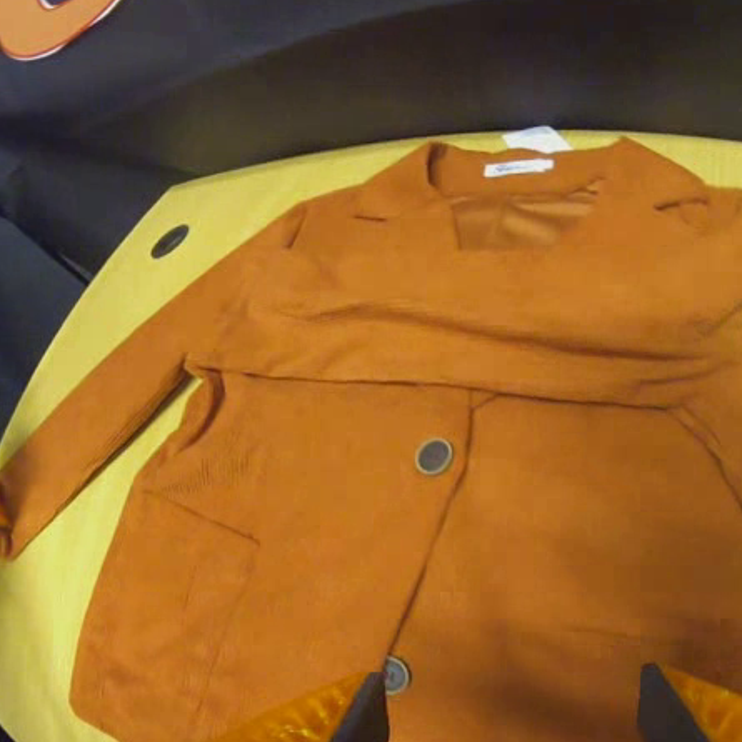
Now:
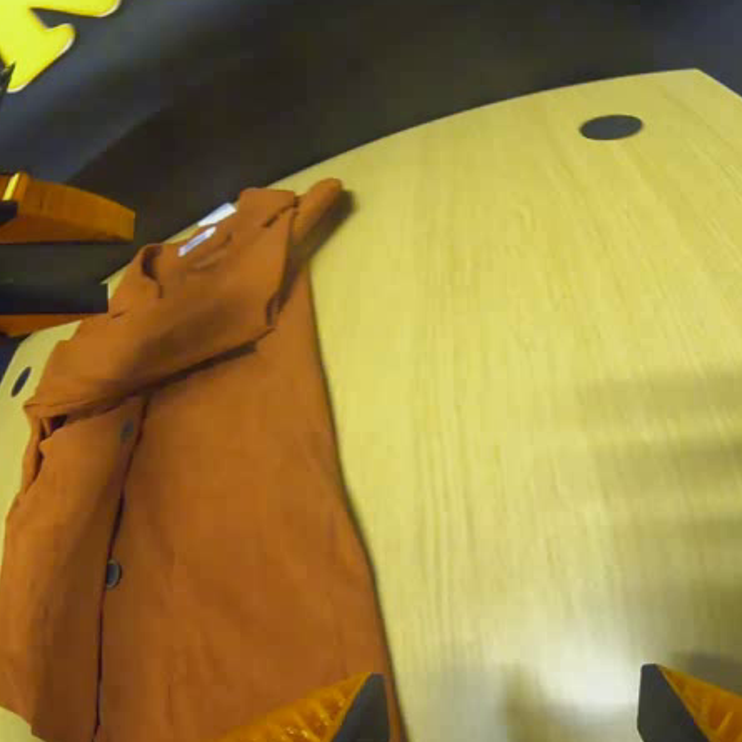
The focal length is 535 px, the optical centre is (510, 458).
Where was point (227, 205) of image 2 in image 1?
[550, 132]
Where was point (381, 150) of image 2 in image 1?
out of view
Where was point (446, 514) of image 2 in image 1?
out of view
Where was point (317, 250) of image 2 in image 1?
out of view
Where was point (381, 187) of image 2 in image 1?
out of view
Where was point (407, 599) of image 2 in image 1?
out of view
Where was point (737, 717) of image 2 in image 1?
on the gripper
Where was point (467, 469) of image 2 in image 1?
out of view
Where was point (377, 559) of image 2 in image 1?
out of view
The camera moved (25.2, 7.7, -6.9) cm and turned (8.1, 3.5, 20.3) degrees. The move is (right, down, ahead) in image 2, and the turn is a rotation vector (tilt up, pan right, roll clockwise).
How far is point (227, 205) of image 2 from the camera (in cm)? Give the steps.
In image 1: (550, 132)
Lens distortion: too large to triangulate
Depth ≈ 53.1 cm
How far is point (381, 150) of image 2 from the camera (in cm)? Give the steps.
In image 1: out of view, so can't triangulate
Depth ≈ 46.8 cm
